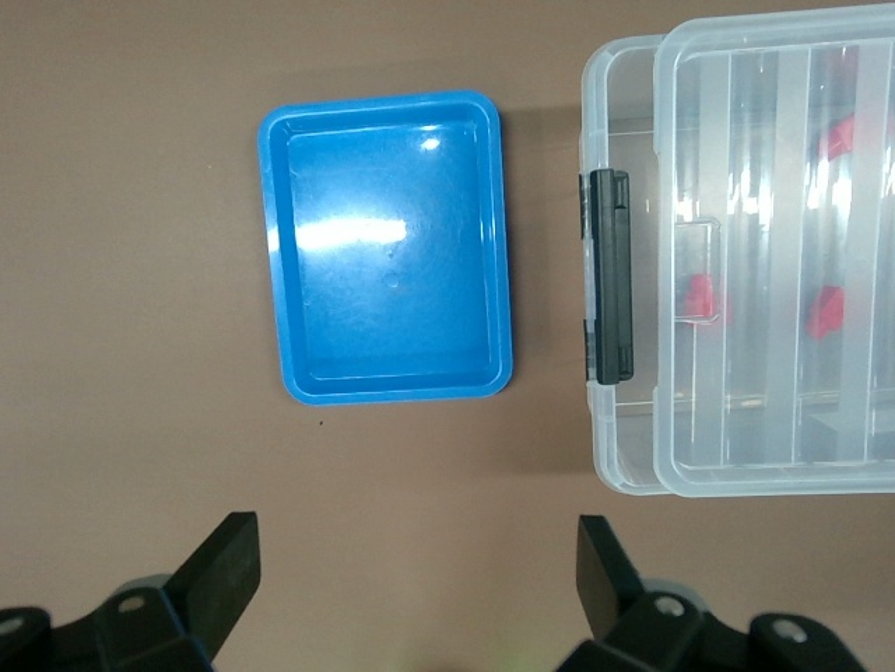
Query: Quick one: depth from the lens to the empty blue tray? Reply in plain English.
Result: Measured from the camera, the empty blue tray is 623 millimetres away.
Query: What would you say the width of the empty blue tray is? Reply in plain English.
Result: The width across the empty blue tray works out to 262 millimetres.
